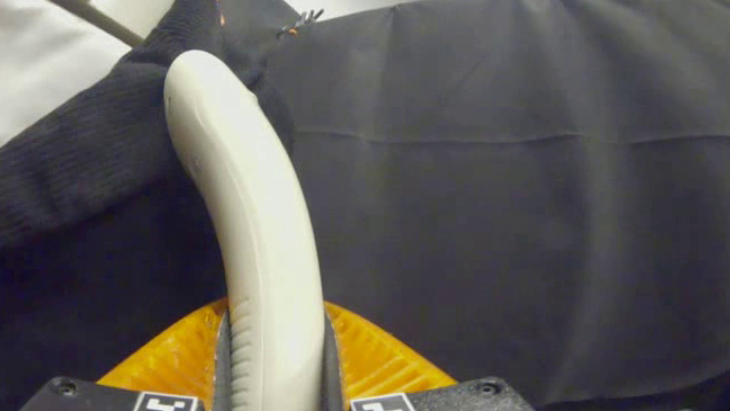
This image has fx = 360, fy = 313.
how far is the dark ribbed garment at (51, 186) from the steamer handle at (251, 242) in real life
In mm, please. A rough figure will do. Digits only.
75
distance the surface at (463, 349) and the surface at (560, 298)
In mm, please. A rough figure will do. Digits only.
118
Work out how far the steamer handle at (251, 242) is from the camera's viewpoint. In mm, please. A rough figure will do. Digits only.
112
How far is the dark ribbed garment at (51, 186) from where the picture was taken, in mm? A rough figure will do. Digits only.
89
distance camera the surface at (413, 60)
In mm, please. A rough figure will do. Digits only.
551
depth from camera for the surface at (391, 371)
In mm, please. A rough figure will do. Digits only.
97
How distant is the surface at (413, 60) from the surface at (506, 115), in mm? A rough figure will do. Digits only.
208
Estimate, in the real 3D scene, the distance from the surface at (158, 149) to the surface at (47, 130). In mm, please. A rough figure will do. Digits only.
48
